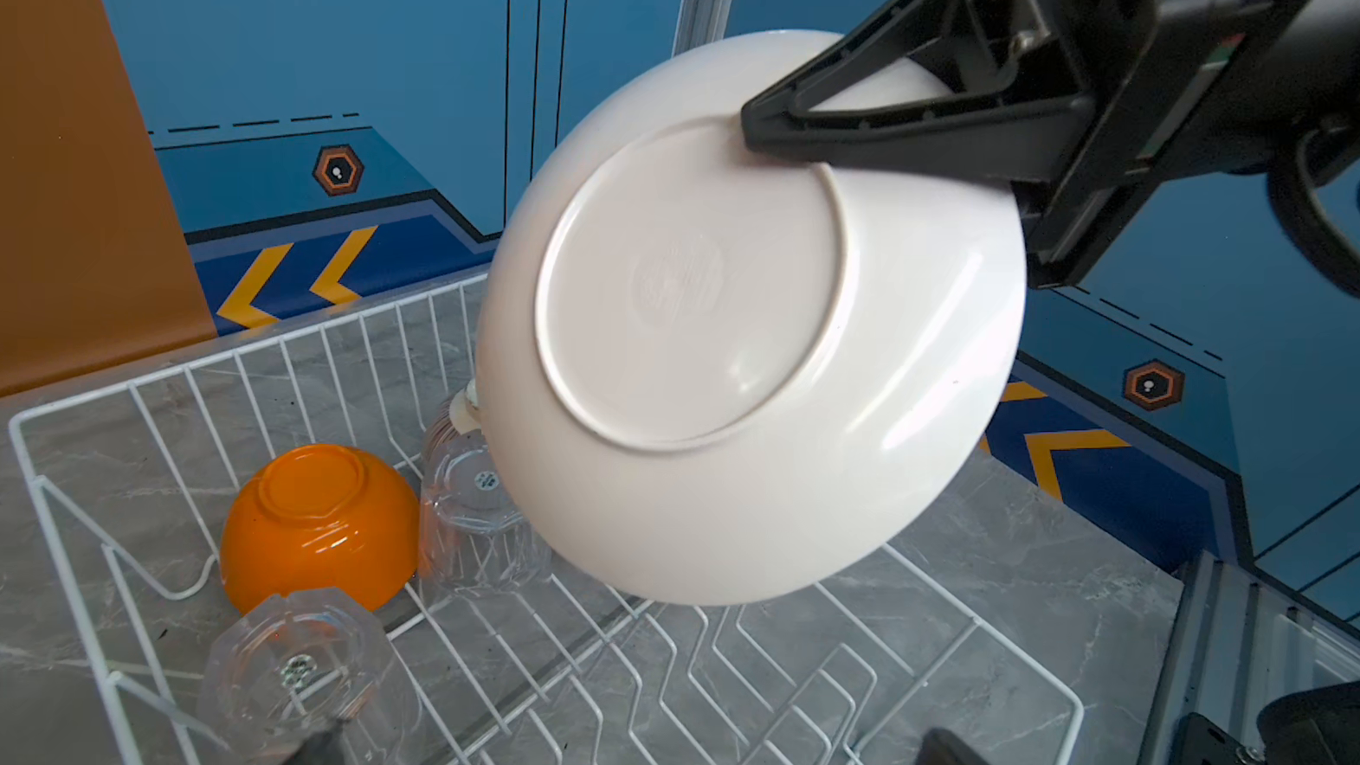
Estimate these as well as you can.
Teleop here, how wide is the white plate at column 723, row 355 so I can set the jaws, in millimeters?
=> 164 millimeters, roughly.
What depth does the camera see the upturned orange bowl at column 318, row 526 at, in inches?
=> The upturned orange bowl at column 318, row 526 sits about 12.6 inches away.
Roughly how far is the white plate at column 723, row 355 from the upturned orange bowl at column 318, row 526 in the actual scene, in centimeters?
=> Roughly 26.2 centimeters in a straight line.
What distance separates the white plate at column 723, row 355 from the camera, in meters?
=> The white plate at column 723, row 355 sits about 0.166 meters away.
